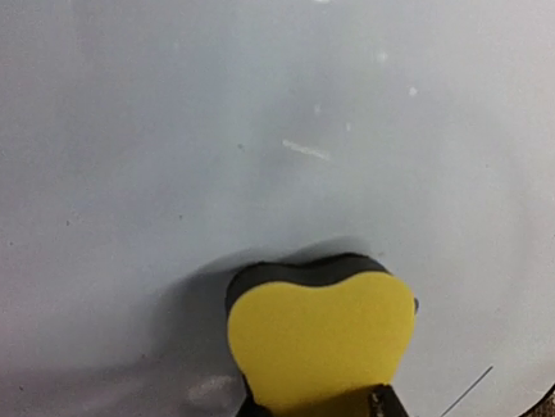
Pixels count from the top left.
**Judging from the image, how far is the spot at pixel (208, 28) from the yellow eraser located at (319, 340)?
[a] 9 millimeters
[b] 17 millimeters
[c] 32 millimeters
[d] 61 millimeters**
d

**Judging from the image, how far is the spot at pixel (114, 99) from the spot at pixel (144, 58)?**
8 millimeters

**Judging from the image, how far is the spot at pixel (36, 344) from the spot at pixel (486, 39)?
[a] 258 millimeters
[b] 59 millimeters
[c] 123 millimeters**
c

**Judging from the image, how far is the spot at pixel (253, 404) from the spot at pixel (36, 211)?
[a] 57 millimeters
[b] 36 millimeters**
a

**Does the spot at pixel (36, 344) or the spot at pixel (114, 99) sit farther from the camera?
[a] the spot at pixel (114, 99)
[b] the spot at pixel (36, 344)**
b

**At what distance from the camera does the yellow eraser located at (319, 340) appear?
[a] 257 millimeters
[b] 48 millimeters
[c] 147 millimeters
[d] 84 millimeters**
d

